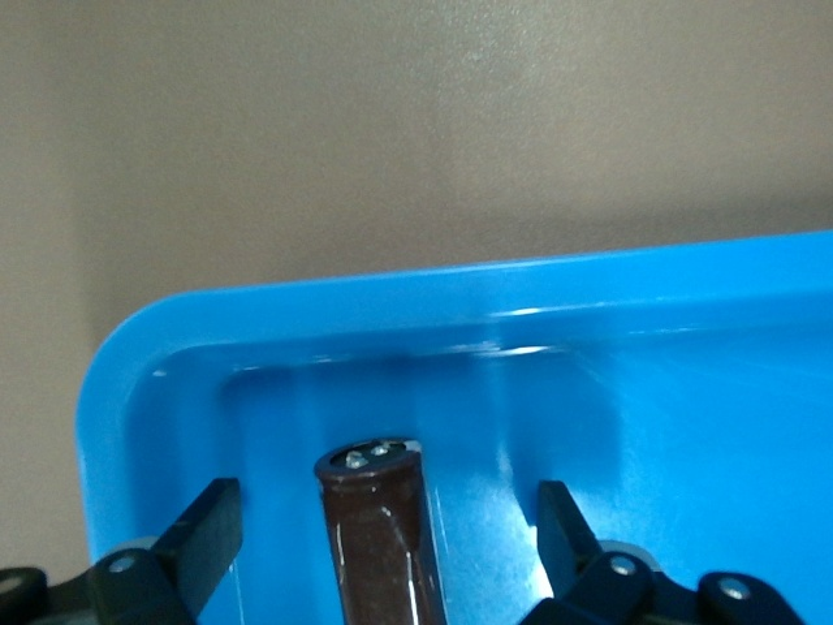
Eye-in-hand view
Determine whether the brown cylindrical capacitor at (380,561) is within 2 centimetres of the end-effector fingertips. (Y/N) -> N
